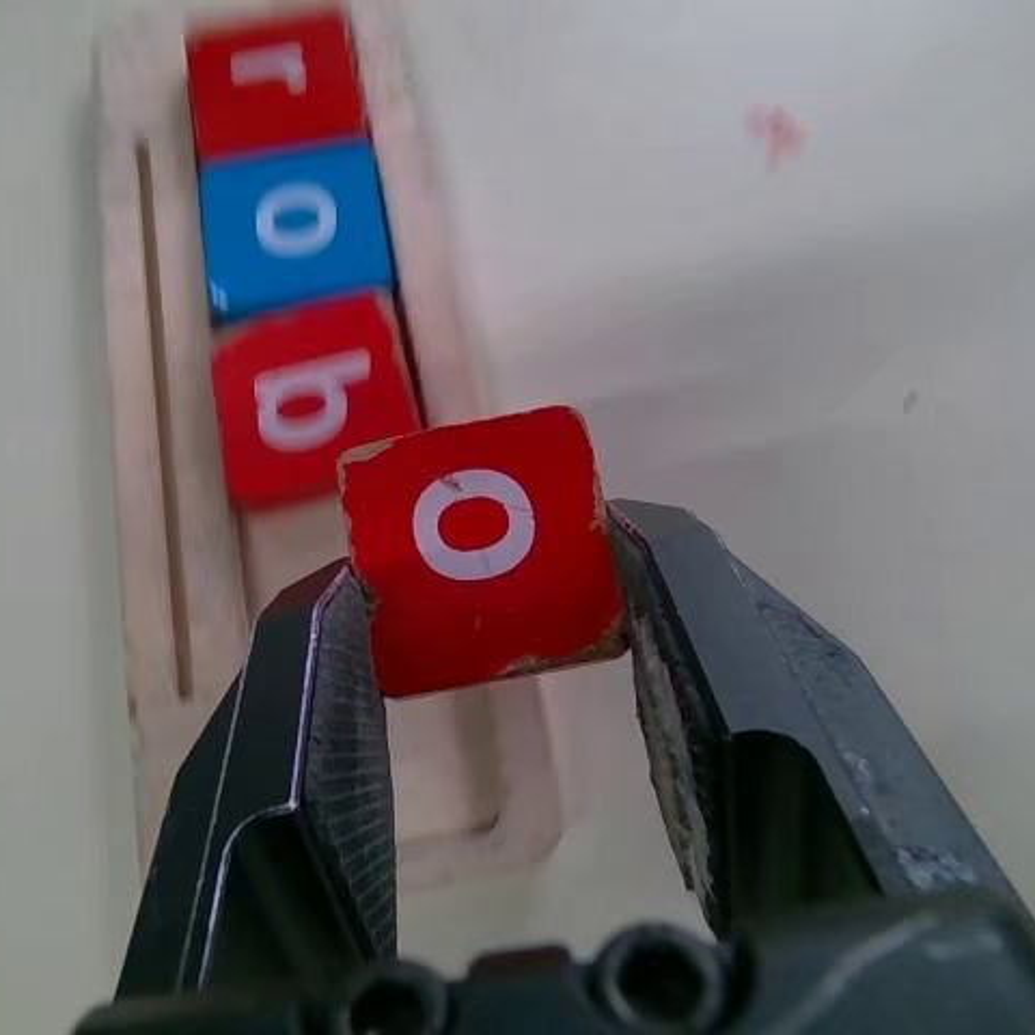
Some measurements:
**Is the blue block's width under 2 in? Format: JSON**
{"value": true}

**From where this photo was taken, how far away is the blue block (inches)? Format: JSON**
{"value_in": 5.4}

